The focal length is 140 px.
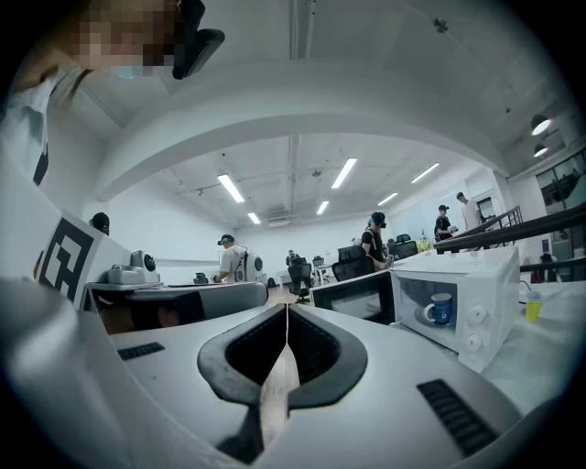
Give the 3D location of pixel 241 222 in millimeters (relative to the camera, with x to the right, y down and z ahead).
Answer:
(-2118, -539, 5510)

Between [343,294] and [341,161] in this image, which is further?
[341,161]

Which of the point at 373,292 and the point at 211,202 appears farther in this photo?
the point at 211,202

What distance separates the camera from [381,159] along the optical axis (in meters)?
3.393

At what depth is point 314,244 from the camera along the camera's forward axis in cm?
538.5

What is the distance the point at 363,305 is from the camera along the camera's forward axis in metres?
0.488

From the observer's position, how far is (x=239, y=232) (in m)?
5.458

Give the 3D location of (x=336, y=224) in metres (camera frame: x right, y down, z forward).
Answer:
(1.828, -0.421, 5.508)

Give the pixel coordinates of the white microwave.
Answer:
[476,303]

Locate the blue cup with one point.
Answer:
(439, 310)

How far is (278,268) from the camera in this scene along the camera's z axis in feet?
17.198

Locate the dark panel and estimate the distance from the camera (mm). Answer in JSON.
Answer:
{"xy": [352, 291], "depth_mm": 477}

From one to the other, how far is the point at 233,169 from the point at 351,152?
299.3cm

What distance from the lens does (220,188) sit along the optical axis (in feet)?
11.526

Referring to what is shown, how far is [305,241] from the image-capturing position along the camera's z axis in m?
5.404

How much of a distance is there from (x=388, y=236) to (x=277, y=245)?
4.673 m

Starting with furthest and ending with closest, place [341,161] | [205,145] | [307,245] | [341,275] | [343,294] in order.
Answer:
[307,245], [341,161], [341,275], [205,145], [343,294]

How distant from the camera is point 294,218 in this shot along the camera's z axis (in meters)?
5.510

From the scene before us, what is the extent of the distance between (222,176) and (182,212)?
182.5 cm

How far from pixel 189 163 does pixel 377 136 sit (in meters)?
4.274
